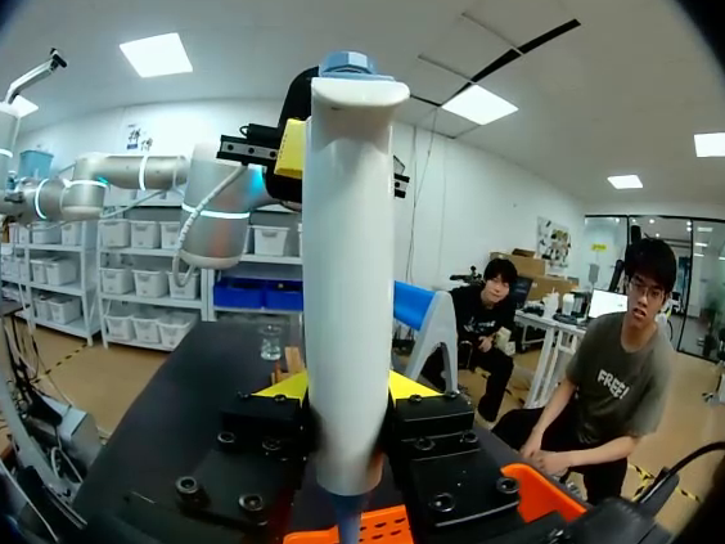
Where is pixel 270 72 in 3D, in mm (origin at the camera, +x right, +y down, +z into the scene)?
(-803, -1804, 1861)

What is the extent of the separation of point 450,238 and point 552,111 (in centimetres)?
198.8

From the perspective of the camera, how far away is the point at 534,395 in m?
1.52

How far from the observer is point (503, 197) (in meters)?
3.46

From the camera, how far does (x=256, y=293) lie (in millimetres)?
2022

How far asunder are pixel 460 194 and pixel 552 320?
7.140ft

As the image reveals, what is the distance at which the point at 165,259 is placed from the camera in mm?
2160

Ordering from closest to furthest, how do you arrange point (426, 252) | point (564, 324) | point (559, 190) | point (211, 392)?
point (211, 392) → point (564, 324) → point (426, 252) → point (559, 190)

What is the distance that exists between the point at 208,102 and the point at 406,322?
3.09 meters

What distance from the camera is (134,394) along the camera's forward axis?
1220 mm

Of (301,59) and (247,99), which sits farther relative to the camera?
(247,99)

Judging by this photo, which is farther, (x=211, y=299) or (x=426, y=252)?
(x=426, y=252)

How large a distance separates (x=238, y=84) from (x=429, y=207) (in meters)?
2.52

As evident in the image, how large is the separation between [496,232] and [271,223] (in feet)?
9.65

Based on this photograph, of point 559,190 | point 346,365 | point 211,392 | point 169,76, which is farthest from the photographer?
point 559,190

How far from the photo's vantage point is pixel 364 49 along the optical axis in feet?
5.17

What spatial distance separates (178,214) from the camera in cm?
213.6

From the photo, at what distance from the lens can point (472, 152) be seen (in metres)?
3.22

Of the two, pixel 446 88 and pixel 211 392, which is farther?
pixel 446 88

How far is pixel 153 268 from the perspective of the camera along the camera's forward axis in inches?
83.58

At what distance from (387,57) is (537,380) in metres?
2.66

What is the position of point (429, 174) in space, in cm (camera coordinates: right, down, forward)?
(81.9, -117.2, 305.6)

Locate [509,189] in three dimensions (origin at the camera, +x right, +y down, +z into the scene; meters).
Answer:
(2.200, -1.217, 3.489)
